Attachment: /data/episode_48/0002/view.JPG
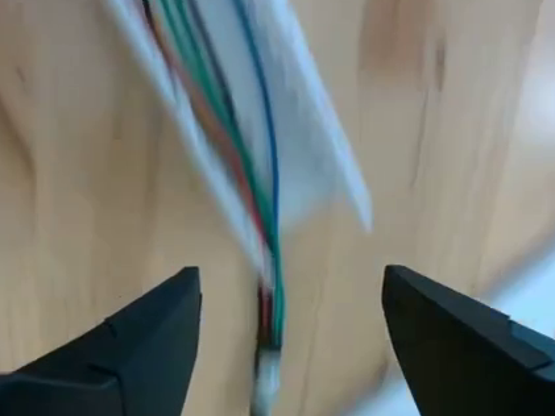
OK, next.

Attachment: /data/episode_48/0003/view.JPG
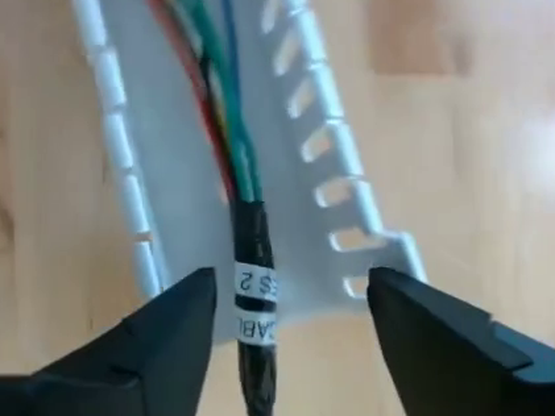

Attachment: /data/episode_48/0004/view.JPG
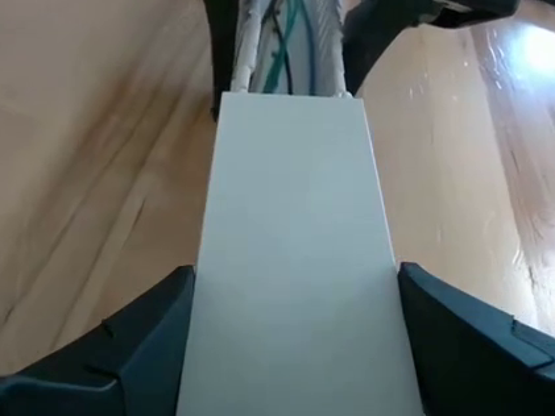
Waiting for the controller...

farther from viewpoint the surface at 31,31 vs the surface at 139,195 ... The surface at 31,31
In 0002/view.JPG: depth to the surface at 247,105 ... 18 centimeters
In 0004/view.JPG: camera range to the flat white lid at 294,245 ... 10 centimeters
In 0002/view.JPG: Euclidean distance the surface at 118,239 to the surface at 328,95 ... 11 centimeters
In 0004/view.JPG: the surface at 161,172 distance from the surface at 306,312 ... 11 centimeters
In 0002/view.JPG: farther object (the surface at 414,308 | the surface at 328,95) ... The surface at 328,95
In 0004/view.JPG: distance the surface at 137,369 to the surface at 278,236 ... 5 centimeters
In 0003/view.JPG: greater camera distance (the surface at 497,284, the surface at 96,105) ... The surface at 497,284
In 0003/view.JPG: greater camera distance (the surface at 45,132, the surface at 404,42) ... The surface at 404,42
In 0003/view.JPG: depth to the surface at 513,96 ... 17 centimeters
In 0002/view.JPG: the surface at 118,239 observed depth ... 18 centimeters
